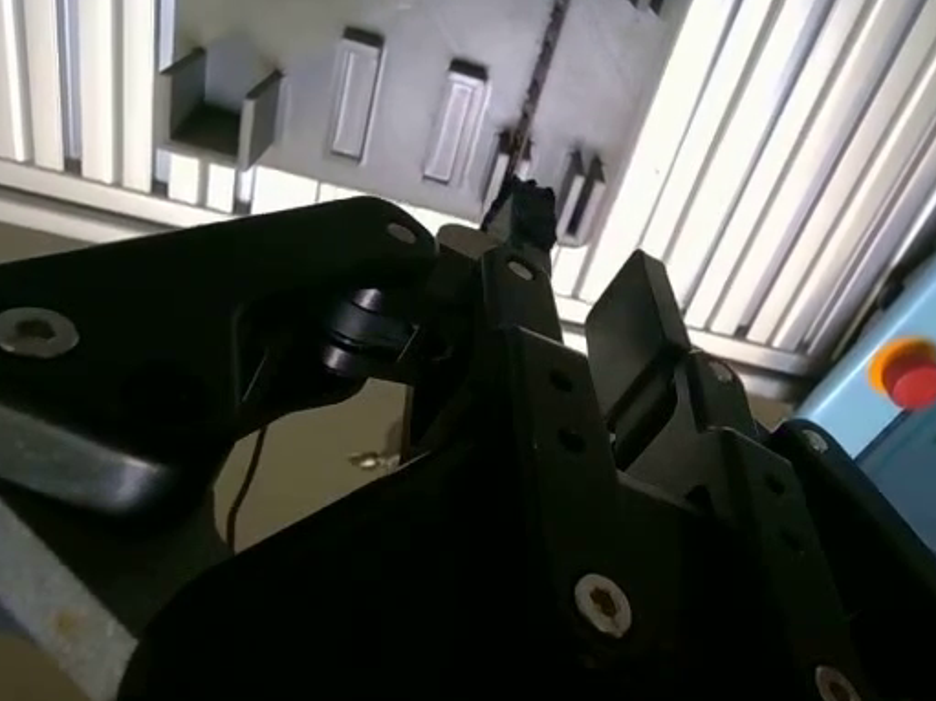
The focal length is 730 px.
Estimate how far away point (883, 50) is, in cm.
33.3
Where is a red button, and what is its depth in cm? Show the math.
Position in the image: (913, 377)
Edges: (897, 355), (931, 405)
Span in pixels = sqrt((931 - 897)**2 + (405 - 355)**2) = 60 px
Physical span ~ 3.0 cm
Distance from the camera = focal length * physical span / span in pixels = 730 * 3.0 / 60 = 36.5 cm
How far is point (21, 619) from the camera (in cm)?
6.2
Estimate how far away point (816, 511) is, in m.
0.105
